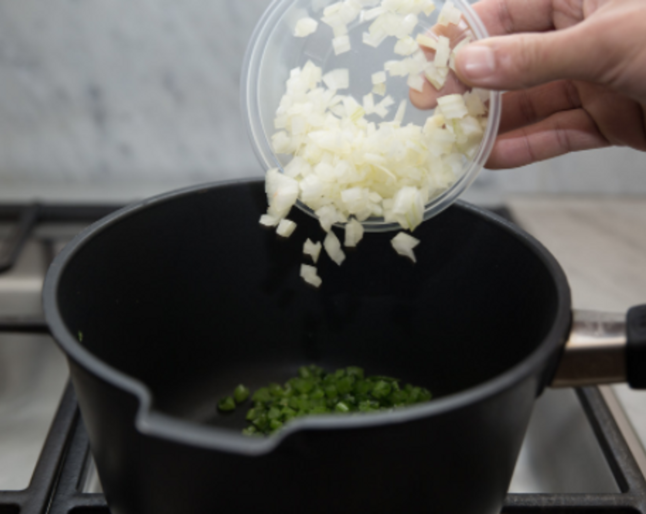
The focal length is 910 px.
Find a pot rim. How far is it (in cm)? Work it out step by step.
Pixel: (306, 423)
Edge pixels: (54, 338), (550, 353)
Span in pixels = √((550 - 54)² + (353 - 338)²) = 496 px
Real span ≈ 17.0 cm
Distance from the camera = focal length · real span / span in pixels = 910 · 17.0 / 496 = 31.2 cm
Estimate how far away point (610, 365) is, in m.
0.350
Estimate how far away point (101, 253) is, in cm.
39.9
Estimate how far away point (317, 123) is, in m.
0.426
